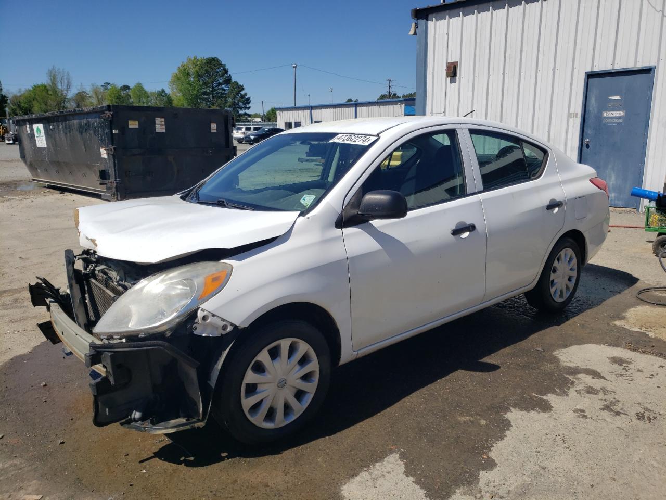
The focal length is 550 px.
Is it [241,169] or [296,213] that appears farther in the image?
[241,169]

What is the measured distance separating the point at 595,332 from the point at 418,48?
9197 mm

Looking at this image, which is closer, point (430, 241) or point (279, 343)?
point (279, 343)

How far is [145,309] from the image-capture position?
2701 mm

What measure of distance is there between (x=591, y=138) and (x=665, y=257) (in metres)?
4.33

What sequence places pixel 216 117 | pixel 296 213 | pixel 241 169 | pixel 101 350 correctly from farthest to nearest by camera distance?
pixel 216 117, pixel 241 169, pixel 296 213, pixel 101 350

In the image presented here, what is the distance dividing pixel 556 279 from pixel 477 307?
3.83 feet

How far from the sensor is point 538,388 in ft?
12.3

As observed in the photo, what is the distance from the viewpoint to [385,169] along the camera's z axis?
361 centimetres

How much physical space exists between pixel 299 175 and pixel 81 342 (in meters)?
1.77

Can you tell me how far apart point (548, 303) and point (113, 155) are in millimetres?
9175

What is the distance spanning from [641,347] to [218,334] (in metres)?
3.53

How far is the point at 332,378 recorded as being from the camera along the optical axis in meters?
3.97

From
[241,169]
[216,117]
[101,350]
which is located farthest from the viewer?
[216,117]

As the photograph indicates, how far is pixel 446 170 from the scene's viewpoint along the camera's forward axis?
3986mm

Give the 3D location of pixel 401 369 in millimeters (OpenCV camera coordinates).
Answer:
(514, 890, 4098)

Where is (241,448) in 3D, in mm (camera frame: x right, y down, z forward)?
(-518, 1120, 3102)

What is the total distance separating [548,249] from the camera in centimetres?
463

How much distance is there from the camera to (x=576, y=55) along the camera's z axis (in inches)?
405

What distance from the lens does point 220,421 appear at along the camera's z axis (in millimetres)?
2871

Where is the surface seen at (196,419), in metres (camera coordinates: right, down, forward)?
(-0.69, 0.85, 2.78)

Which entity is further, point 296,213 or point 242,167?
point 242,167

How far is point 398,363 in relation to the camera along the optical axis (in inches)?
165
